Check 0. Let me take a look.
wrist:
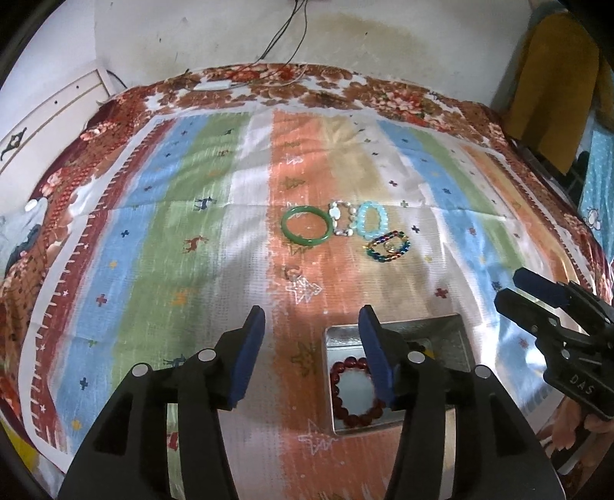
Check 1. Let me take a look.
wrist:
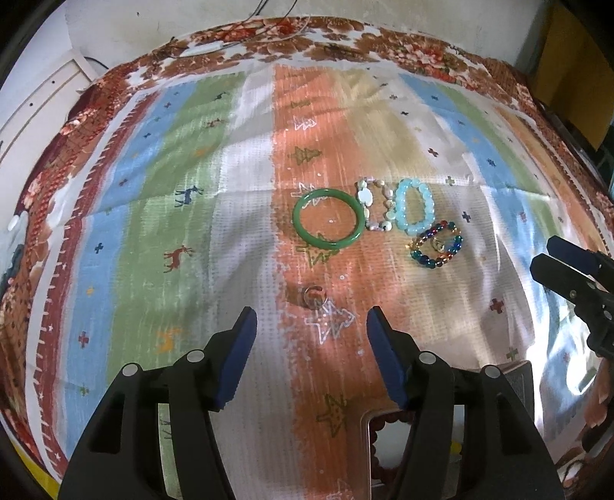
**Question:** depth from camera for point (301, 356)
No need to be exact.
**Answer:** 18 cm.

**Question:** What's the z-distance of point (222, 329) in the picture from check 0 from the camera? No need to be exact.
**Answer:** 23 cm.

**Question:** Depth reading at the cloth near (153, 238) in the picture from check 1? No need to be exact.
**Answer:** 22 cm.

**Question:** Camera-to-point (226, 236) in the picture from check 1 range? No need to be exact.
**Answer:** 22 cm.

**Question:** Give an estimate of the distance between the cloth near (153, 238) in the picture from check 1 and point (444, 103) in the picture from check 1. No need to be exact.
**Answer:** 61 cm.

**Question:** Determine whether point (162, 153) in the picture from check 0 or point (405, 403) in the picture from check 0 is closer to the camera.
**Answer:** Point (405, 403) in the picture from check 0.

